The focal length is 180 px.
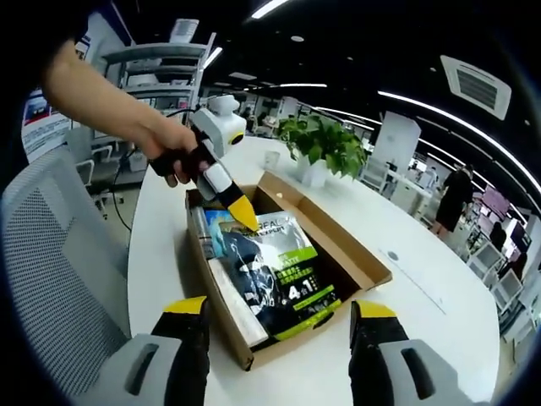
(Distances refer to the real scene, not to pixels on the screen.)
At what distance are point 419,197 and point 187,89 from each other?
12.427 ft

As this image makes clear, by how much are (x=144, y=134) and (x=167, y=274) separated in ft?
0.692

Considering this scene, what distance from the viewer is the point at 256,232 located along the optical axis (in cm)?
22.9

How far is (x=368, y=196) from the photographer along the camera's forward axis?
87.3cm

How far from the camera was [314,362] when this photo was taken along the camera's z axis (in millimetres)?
173

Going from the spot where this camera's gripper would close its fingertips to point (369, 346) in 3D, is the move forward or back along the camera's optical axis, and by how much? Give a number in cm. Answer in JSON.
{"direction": "back", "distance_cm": 7.6}

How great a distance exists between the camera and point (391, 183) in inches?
110.81

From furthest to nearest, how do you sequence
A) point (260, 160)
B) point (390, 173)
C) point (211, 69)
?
point (211, 69)
point (390, 173)
point (260, 160)

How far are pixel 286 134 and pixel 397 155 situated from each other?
5263mm

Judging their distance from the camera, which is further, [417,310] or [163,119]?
[417,310]

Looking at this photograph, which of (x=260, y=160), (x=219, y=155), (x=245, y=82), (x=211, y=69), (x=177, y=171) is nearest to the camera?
(x=177, y=171)

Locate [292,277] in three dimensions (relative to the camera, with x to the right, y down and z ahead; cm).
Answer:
(1.7, 7.2, 20.7)

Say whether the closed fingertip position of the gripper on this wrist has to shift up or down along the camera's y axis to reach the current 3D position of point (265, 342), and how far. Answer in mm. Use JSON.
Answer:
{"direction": "down", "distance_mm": 65}

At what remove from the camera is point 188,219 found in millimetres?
291

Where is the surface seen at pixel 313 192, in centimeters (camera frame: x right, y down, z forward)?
(13.7, -9.5, 68.5)

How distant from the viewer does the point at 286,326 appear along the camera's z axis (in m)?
0.158

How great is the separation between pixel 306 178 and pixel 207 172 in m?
0.584

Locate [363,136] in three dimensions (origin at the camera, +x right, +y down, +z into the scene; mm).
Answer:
(2975, -2778, 5244)

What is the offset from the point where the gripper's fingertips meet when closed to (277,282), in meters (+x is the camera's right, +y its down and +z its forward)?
(-0.012, 0.021, 0.069)

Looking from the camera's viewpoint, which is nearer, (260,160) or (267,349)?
(267,349)

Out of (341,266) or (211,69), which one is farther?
(211,69)

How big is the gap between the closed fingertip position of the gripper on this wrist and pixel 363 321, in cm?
6.5

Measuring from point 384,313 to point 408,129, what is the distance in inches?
236.01

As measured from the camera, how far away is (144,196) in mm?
388

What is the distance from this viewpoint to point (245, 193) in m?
0.368

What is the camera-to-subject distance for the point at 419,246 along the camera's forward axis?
0.532 meters

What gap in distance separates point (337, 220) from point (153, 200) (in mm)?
535
